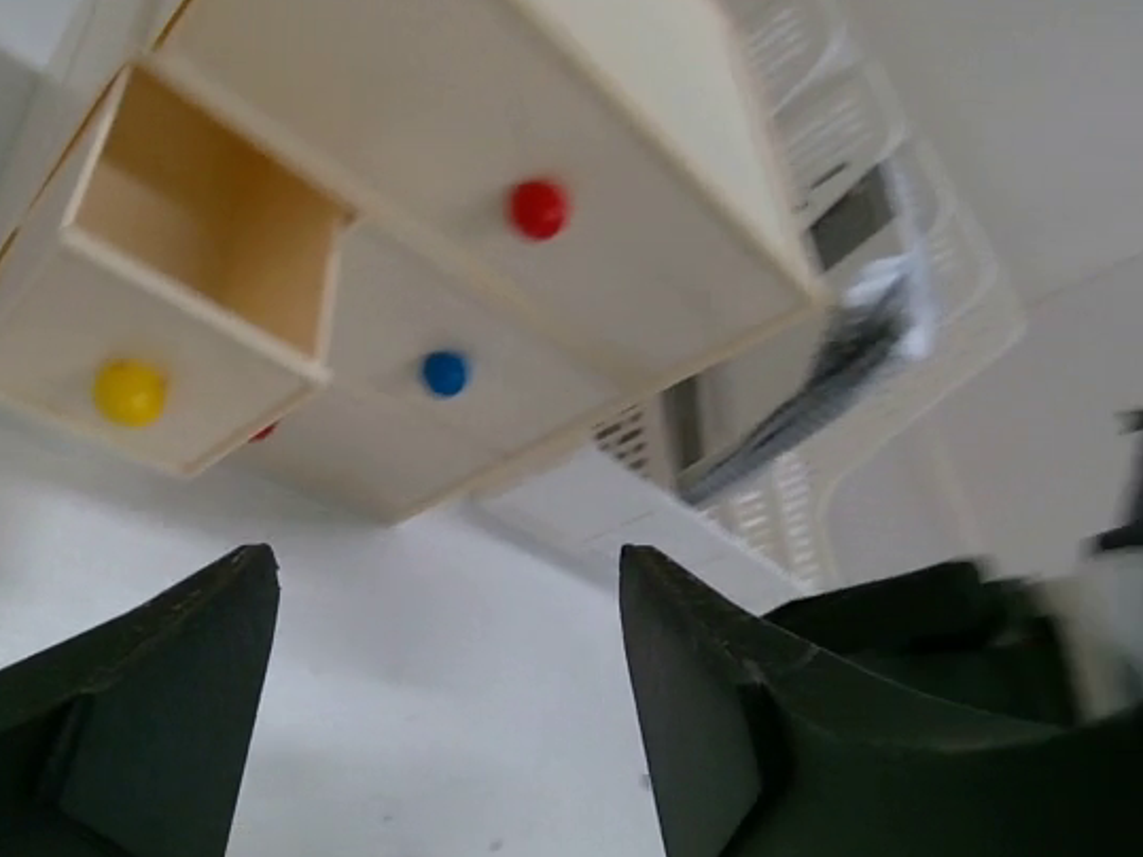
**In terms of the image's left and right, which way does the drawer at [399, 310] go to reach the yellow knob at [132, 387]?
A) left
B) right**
A

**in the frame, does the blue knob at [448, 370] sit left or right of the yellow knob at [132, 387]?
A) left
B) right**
B

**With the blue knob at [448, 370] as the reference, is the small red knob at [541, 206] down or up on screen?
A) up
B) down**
A

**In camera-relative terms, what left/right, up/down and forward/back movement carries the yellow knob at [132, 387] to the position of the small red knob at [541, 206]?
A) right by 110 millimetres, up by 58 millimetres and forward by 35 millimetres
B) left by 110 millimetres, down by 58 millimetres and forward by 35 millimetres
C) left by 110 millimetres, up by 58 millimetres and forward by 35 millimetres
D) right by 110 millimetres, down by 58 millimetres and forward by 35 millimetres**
A

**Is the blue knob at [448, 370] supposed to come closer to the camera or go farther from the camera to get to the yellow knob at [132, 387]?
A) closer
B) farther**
A

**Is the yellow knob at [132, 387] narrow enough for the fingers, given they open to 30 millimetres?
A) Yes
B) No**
A

